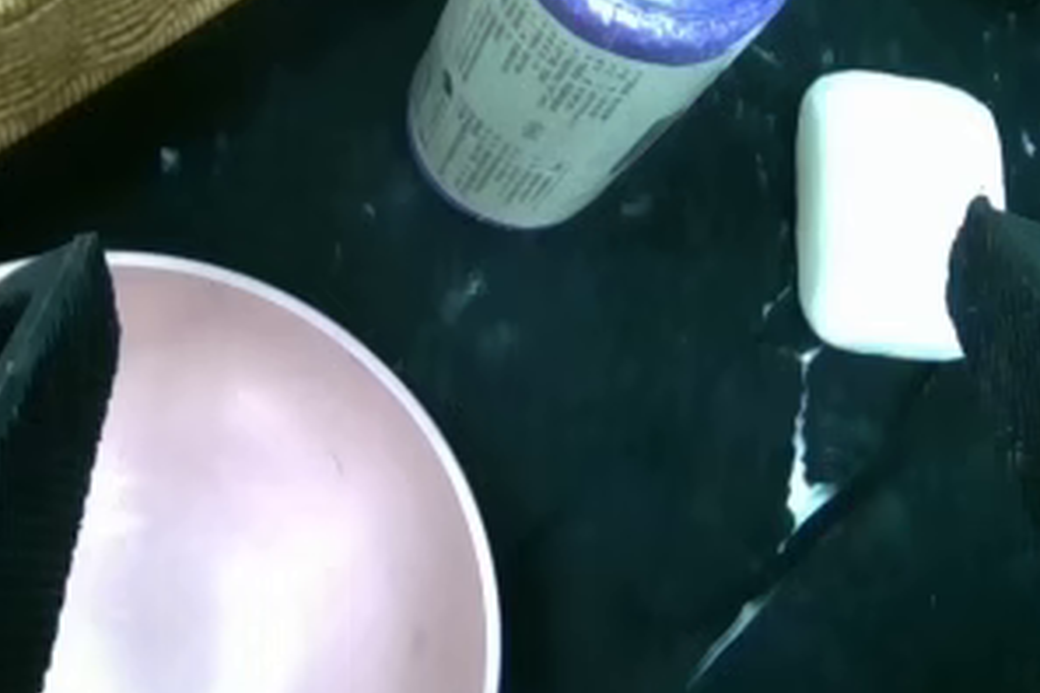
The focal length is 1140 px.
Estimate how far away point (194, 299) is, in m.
0.239
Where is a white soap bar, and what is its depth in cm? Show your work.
Position in the image: (894, 131)
Edges: (901, 78), (901, 355)
Size in pixels = 355 − 78 = 277 px
Physical size ≈ 8.6 cm
Distance from the camera = focal length × physical size ÷ size in pixels = 1140 × 8.6 ÷ 277 = 35.4 cm
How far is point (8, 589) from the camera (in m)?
0.088
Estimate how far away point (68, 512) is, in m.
0.102
